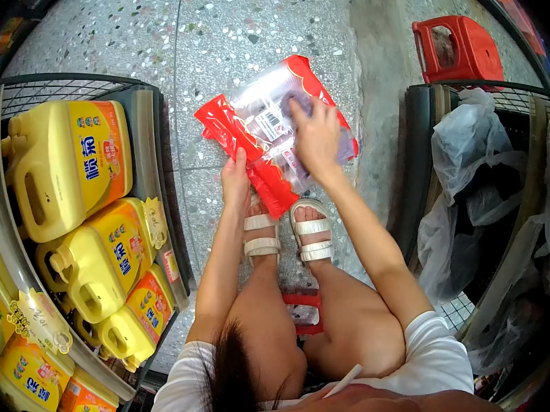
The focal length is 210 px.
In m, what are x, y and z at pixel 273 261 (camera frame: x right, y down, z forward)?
(-0.004, 0.143, 0.533)

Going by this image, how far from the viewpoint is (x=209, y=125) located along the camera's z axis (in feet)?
1.287

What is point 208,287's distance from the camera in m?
0.339

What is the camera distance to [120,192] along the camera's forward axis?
345mm

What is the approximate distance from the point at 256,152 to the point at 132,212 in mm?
288

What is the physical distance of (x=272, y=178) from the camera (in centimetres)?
42.8

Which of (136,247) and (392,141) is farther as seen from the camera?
(392,141)

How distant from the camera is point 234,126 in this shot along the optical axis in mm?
389

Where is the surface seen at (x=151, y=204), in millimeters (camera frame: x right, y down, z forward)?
(-278, -3, 417)

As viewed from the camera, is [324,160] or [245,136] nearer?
[324,160]

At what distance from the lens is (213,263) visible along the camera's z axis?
35.8 centimetres

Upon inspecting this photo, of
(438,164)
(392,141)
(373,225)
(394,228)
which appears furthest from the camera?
(394,228)

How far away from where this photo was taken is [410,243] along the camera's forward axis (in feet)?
1.730

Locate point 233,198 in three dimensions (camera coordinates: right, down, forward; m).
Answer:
(-0.078, -0.014, 0.389)

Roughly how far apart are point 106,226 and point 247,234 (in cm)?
36.3

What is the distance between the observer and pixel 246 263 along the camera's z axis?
67.0cm

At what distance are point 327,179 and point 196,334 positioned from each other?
33.9 cm

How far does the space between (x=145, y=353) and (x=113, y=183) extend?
393 millimetres

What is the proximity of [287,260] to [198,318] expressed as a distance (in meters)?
0.399

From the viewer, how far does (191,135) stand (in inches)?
20.06

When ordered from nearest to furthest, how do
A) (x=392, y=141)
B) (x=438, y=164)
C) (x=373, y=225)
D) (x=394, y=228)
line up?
(x=373, y=225) < (x=438, y=164) < (x=392, y=141) < (x=394, y=228)

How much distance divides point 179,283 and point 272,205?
34.7cm
